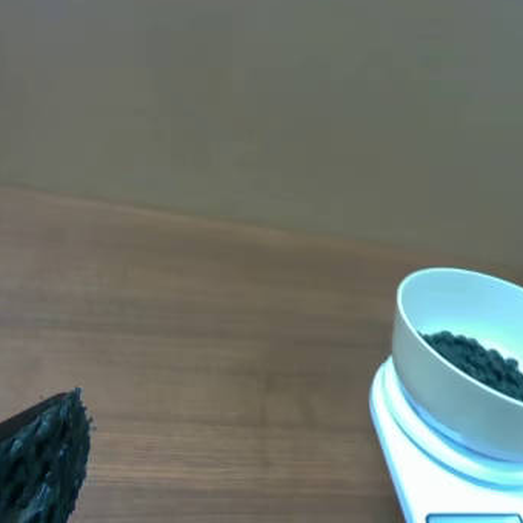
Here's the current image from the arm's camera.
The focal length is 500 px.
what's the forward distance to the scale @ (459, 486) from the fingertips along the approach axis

approx. 14.9 cm

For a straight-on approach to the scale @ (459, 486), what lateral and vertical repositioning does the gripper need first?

right: 8.2 cm, down: 20.7 cm

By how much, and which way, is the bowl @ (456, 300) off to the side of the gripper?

right: 10.5 cm

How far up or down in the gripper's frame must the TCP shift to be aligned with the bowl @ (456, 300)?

down: 15.7 cm

